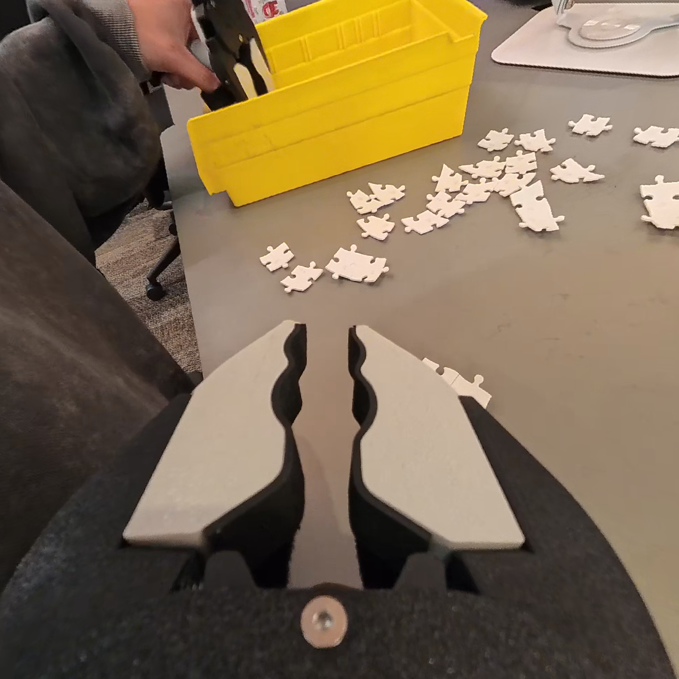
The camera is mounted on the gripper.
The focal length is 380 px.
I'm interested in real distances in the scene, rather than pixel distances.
distance between point (278, 263) and point (483, 234): 19 centimetres
distance between point (220, 386) and point (324, 342): 21 centimetres
distance between point (75, 3) and point (392, 57): 28 centimetres
farther target (point (458, 468), point (75, 3)): point (75, 3)
camera-to-point (220, 386) distance: 9 centimetres
point (392, 57) camera distance: 35 centimetres
point (324, 342) distance from viewpoint: 30 centimetres
point (483, 234) camera range: 34 centimetres
